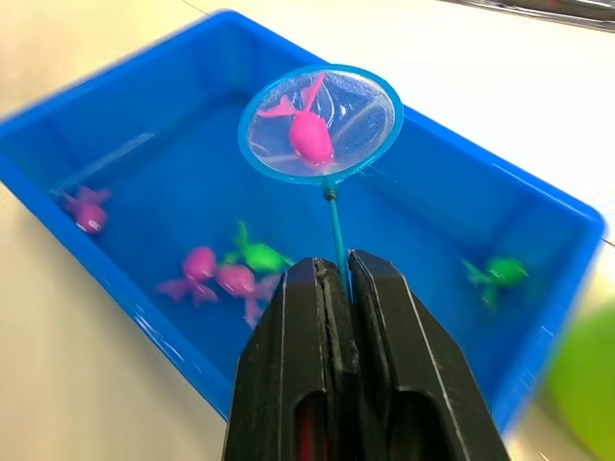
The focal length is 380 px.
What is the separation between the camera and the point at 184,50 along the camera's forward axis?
272 mm

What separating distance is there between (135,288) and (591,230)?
0.22 m

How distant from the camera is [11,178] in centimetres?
20.5

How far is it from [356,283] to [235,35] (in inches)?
10.69

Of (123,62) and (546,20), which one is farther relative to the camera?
(546,20)

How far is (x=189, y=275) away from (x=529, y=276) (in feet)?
0.64

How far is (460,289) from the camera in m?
0.22

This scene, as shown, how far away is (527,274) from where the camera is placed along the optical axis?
216 mm

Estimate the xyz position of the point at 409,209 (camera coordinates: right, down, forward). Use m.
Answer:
(0.067, -0.012, 0.247)

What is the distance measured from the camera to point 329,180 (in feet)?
0.51

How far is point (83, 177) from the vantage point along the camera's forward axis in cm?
26.3

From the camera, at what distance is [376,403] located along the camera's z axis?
0.06m

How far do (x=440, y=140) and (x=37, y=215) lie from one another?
8.76 inches

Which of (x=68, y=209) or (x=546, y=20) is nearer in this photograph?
(x=68, y=209)

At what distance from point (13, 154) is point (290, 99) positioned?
17.8cm

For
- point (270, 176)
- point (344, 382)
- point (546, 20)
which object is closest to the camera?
point (344, 382)

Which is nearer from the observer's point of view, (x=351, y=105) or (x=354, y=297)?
(x=354, y=297)

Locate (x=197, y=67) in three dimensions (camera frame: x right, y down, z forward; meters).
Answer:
(-0.085, -0.125, 0.289)

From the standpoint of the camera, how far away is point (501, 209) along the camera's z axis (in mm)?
216

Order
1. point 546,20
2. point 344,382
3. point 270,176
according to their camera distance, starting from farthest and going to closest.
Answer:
point 546,20 > point 270,176 > point 344,382

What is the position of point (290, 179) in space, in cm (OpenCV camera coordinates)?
(-0.7, -2.1, 15.6)

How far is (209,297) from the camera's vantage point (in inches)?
8.40

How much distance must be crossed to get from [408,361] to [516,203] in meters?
0.18
